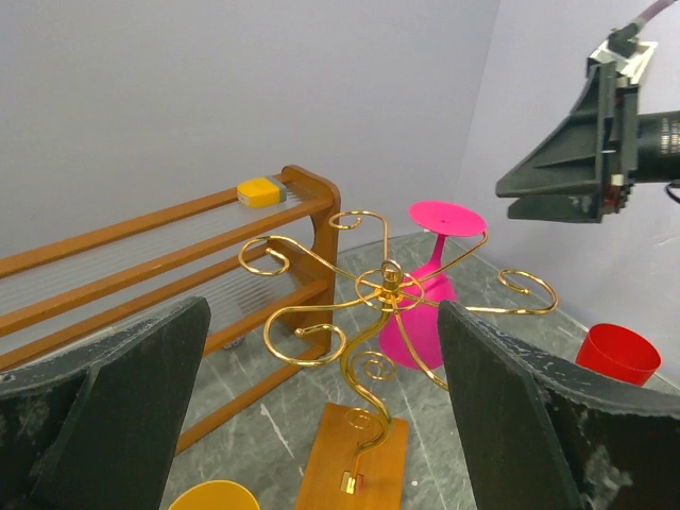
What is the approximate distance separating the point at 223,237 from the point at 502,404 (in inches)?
14.92

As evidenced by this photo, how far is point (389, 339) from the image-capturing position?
48.5 centimetres

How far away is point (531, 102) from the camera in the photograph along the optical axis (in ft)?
2.728

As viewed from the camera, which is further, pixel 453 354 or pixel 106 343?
pixel 453 354

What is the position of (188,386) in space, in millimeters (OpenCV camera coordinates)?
(-47, 40, 128)

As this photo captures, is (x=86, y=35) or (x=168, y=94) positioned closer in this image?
(x=86, y=35)

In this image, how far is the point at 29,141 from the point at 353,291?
0.580 meters

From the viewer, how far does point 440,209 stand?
0.418 m

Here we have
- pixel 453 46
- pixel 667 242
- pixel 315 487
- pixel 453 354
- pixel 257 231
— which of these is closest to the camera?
pixel 453 354

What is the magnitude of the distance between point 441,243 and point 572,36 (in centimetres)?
59.9

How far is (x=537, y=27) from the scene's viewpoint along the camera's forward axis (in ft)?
2.574

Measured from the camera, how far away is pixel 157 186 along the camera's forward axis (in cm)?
68.1

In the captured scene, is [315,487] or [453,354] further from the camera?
[315,487]

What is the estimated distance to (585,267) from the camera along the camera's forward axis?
0.818 metres

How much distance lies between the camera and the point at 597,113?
12.56 inches

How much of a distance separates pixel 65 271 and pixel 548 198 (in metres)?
0.467

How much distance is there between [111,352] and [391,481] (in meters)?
0.499

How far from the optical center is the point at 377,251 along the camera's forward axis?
0.980 meters

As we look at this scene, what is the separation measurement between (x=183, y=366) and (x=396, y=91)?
2.631ft

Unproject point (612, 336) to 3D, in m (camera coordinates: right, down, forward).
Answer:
(0.368, 0.105, 0.554)

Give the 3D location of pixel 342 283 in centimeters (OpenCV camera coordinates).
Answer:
(0.8, 5.2, 86.9)

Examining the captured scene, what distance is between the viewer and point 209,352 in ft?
1.581

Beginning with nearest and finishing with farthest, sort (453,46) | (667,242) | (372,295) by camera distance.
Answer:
1. (372,295)
2. (667,242)
3. (453,46)
